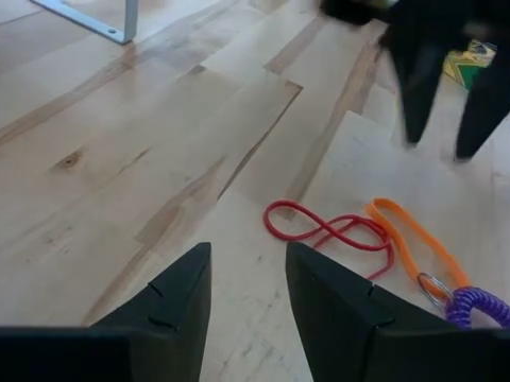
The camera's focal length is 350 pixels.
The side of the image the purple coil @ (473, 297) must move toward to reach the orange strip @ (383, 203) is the left.
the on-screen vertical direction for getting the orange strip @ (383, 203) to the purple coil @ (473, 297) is down
